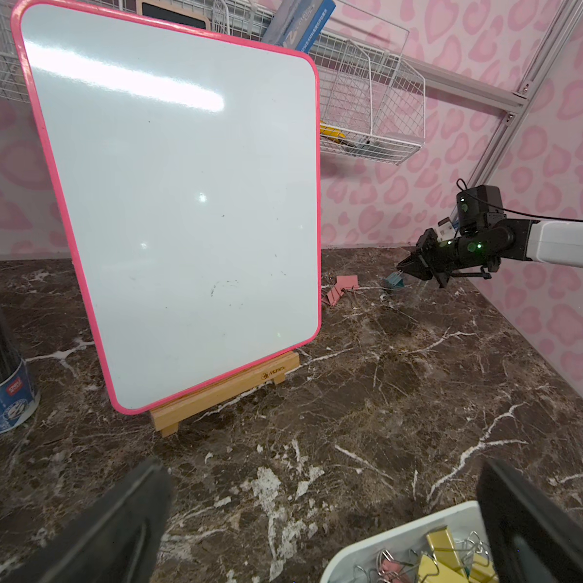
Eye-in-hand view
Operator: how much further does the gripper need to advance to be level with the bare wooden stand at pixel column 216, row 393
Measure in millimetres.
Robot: 231 mm
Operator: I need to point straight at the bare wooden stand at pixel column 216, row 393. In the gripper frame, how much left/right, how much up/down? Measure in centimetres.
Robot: left by 12.8 cm, down by 18.9 cm
